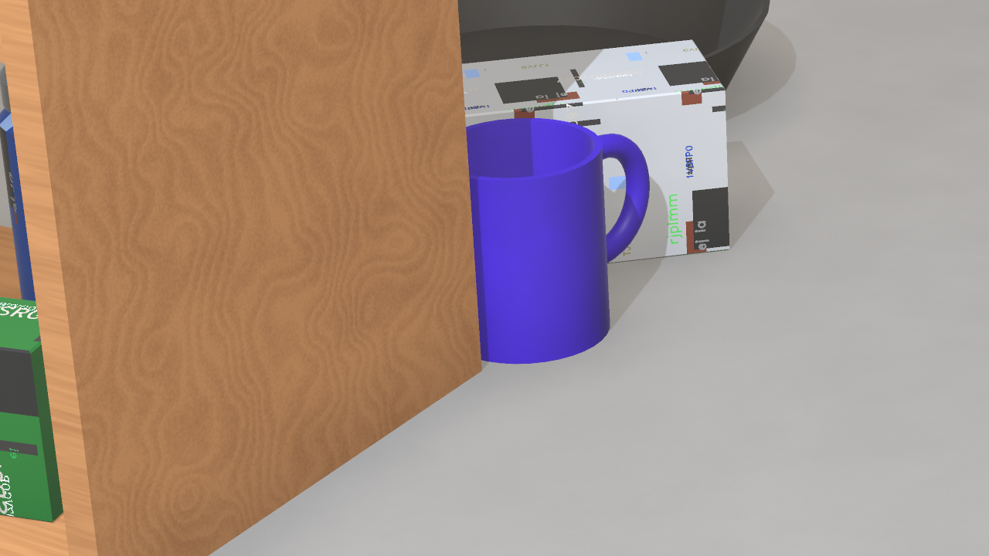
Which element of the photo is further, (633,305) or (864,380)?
(633,305)

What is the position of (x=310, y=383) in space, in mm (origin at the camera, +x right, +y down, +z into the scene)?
(-67, 38, 1080)

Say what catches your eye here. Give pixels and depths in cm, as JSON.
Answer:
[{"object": "mug", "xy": [546, 234], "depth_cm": 115.7}]

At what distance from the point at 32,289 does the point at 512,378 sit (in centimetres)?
19.1

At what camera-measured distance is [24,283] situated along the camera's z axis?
3.830 feet

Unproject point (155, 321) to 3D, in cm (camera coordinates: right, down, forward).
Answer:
(-11.4, 1.5, 100.0)

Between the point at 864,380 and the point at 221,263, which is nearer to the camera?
the point at 221,263

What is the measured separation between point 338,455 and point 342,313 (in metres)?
0.06

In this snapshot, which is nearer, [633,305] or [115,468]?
[115,468]

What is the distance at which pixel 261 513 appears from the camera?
1070 millimetres

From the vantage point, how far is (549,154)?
1208mm

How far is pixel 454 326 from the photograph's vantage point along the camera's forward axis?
3.778ft

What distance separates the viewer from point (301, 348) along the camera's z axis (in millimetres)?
1071

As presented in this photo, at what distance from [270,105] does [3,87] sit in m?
0.15

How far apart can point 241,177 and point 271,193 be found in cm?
1.9

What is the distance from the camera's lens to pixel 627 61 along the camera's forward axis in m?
1.27

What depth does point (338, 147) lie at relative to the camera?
1.07 m

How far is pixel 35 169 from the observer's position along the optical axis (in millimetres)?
945
